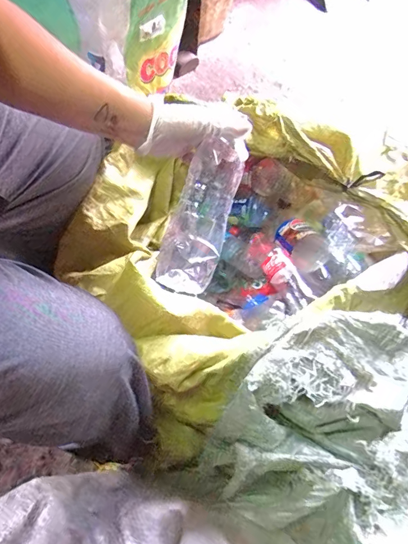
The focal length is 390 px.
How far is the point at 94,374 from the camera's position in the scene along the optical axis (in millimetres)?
371

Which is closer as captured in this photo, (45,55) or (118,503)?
(45,55)

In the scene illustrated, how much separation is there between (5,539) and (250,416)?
1.404ft

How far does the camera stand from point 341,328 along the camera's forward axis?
60.2 centimetres

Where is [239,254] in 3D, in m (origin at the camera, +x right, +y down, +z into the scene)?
(0.073, -0.039, 0.821)

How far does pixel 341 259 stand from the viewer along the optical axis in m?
0.678

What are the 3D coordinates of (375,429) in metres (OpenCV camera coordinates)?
(0.257, 0.235, 0.630)

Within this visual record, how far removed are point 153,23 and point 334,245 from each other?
0.502m

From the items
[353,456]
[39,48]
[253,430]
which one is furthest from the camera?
[353,456]

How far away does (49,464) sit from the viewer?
76.6cm

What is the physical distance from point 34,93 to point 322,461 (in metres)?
0.590

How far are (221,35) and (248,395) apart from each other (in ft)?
4.538

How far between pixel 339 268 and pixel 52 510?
602 mm

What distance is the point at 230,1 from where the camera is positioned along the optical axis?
1.342 meters

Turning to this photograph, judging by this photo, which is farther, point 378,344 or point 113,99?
point 378,344

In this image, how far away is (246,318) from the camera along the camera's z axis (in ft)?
2.306

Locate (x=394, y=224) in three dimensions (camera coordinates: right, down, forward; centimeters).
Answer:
(32.0, -8.3, 67.7)

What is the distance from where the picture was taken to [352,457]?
609mm

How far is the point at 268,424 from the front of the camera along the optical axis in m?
0.549

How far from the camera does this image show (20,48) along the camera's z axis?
1.089ft

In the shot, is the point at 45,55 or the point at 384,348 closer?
the point at 45,55

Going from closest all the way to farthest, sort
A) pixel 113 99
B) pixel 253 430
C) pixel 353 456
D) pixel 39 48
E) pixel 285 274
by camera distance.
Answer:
pixel 39 48
pixel 113 99
pixel 253 430
pixel 353 456
pixel 285 274

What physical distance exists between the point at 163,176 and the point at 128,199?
102mm
